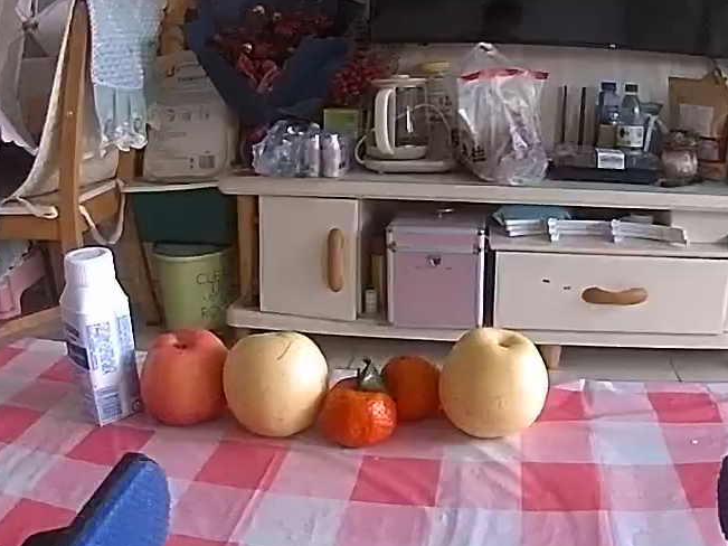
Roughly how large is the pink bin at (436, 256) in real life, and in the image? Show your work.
Real size ≈ 24.6 cm
Edges: (436, 216), (436, 327)
Apparent size = 327 − 216 = 111 px
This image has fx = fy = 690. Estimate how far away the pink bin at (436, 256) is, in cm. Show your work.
Distance = focal length × real size / apparent size = 690 × 24.6 / 111 = 152.9 cm
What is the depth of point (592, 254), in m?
1.49
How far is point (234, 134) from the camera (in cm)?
164.7
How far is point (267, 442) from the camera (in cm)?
48.1
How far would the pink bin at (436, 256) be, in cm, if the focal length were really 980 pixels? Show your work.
Distance = focal length × real size / apparent size = 980 × 24.6 / 111 = 217.2 cm
